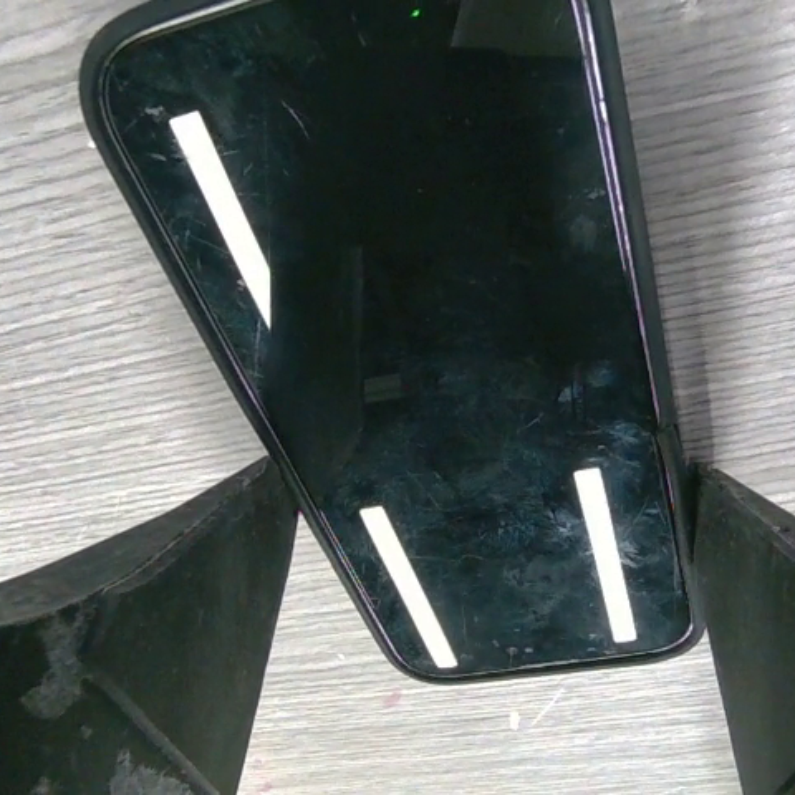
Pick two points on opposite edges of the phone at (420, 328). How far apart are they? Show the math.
True size ≈ 7.8 cm
Opposite edges: (217, 361), (652, 291)
Size in pixels = sqrt((652 - 217)^2 + (361 - 291)^2) = 441 px
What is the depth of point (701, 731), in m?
0.207
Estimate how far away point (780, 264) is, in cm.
12.3
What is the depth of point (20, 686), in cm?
6.4
